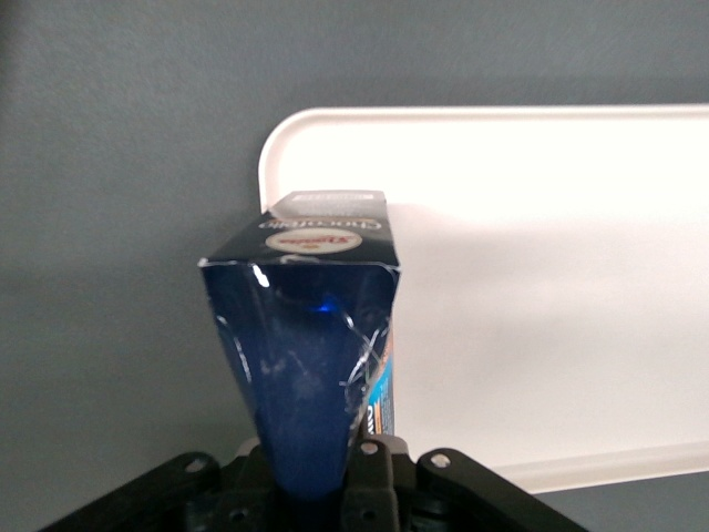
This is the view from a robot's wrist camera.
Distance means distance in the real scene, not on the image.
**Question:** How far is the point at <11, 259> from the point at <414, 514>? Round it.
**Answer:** approx. 24 cm

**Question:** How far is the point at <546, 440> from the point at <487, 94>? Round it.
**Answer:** approx. 22 cm

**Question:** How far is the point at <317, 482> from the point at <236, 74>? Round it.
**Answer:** approx. 20 cm

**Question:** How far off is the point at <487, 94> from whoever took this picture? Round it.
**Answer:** approx. 23 cm

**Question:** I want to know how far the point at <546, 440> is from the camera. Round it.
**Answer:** approx. 29 cm

